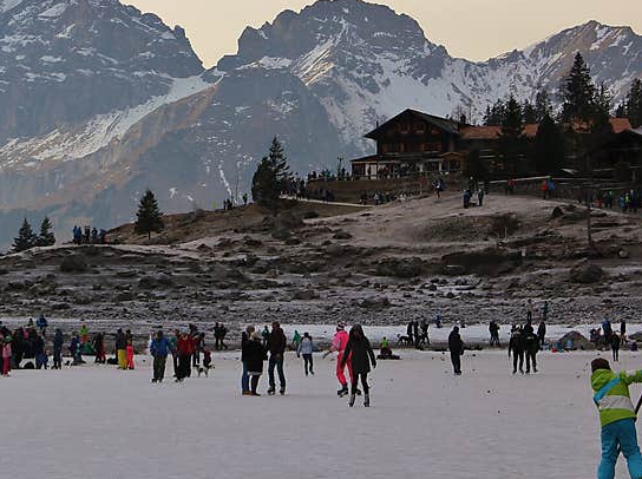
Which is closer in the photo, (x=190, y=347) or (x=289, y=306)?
(x=190, y=347)

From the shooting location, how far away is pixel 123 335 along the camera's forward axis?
37.8 metres

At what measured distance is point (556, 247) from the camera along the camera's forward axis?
2858 inches

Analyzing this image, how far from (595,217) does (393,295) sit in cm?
2002

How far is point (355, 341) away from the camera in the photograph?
23159mm

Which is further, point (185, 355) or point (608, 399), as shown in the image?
point (185, 355)

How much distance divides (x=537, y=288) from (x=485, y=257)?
25.8ft

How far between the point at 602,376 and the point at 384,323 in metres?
45.2

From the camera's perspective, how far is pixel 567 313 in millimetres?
57749

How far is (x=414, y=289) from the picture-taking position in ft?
222

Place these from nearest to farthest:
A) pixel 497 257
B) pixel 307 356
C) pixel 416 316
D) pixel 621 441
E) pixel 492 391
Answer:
pixel 621 441 → pixel 492 391 → pixel 307 356 → pixel 416 316 → pixel 497 257

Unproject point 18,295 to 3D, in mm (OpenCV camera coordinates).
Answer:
(-19336, 3581, 70350)

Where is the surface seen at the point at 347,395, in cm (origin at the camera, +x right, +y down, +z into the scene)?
(62, 363, 2569)

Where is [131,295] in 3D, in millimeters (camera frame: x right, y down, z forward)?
(-11674, 3458, 68064)

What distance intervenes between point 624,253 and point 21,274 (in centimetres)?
3994

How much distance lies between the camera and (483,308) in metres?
60.9

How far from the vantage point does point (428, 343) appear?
159 ft

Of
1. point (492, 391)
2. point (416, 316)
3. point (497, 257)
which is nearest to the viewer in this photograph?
point (492, 391)

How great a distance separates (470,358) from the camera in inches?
1670

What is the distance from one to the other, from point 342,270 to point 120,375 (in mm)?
40590

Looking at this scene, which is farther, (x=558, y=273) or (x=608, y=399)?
(x=558, y=273)

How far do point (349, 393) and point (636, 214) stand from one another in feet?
191

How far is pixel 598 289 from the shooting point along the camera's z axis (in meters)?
62.5
